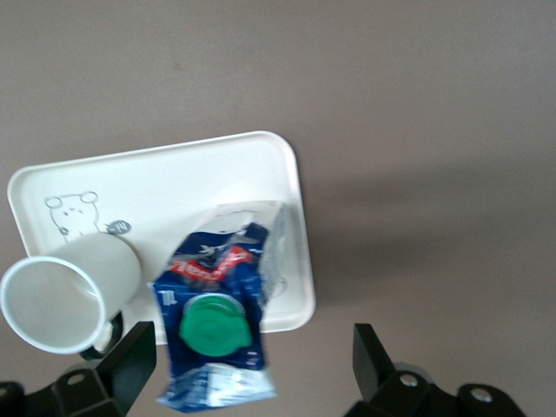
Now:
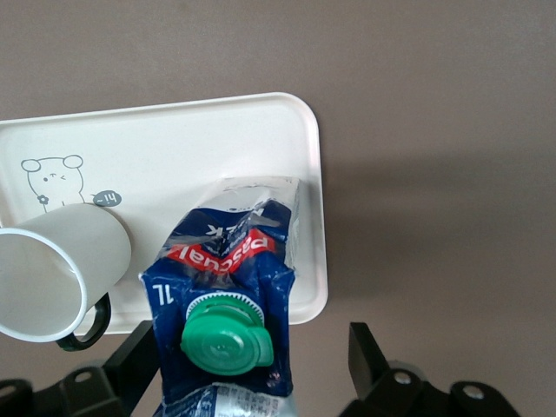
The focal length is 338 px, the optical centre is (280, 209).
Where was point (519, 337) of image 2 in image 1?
[491, 332]
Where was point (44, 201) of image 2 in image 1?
[65, 232]
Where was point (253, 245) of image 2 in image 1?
[234, 258]
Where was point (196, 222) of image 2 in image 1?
[193, 243]
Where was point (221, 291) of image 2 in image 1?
[210, 293]
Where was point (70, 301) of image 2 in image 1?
[90, 318]
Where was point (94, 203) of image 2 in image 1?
[107, 232]
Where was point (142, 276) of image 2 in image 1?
[151, 285]
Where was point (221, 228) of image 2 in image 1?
[212, 247]
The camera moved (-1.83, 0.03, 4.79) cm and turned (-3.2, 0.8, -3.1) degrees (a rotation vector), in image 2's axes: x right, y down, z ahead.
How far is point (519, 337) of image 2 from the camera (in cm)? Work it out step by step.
Match in image 1: (491, 332)
Lens distortion: small
Corrected for the turn = (491, 332) rotated by (3.2, -0.8, 3.1) degrees = (474, 321)
Parallax in x = 474 − 519 = -45 px
Pixels from centre = 474 − 280 = 194 px
Depth = (focal length × move right − pixels from centre × move ahead) / parallax = (338 × (-1.83) − 194 × 4.79) / (-45) = (-618.54 − 929.26) / (-45) = -1547.8 / (-45) = 34.4 cm
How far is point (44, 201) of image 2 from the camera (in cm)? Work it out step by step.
Match in image 1: (65, 232)
Lens distortion: small
Corrected for the turn = (65, 232) rotated by (3.2, -0.8, 3.1) degrees = (58, 201)
Parallax in x = 58 − 44 = 14 px
Pixels from centre = 58 − 280 = -222 px
Depth = (focal length × move right − pixels from centre × move ahead) / parallax = (338 × (-1.83) − (-222) × 4.79) / 14 = (-618.54 − (-1063.38)) / 14 = 444.84 / 14 = 31.8 cm
